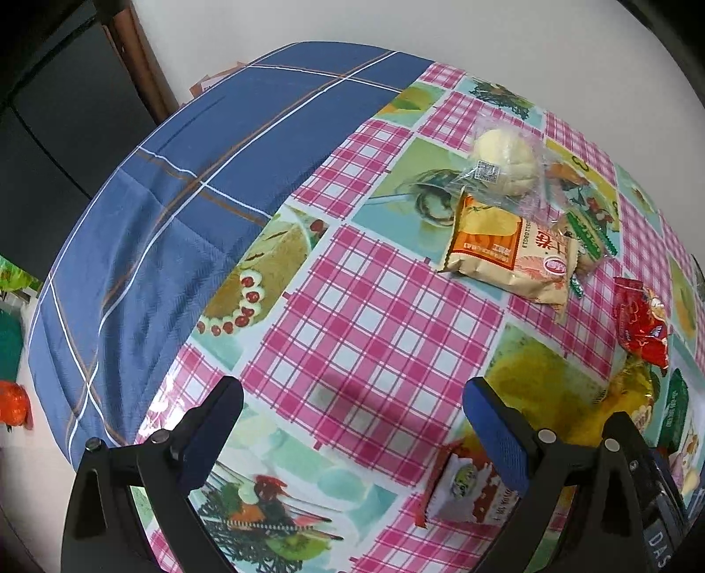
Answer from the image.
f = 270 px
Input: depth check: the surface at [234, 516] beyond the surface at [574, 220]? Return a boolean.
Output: False
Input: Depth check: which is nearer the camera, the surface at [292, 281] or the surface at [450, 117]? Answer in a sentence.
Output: Between the surface at [292, 281] and the surface at [450, 117], the one that comes first in depth is the surface at [292, 281].
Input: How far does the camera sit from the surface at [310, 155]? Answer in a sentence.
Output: The range from the camera to the surface at [310, 155] is 20.1 centimetres.
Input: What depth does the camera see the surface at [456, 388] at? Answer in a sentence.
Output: The distance between the lens and the surface at [456, 388] is 14.2 centimetres.
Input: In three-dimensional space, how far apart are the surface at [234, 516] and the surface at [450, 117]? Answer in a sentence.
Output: The distance of the surface at [234, 516] from the surface at [450, 117] is about 38.1 centimetres.
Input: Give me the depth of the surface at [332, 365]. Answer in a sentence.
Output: The camera depth at the surface at [332, 365] is 14.9 centimetres.
